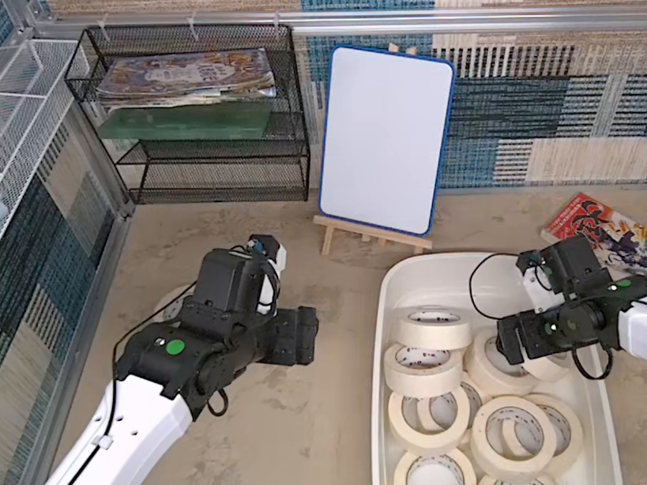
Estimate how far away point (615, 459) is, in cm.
79.3
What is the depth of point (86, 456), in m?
0.451
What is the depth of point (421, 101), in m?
0.964
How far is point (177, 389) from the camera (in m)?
0.494
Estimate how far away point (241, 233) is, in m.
1.184
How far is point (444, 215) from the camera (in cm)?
120.3
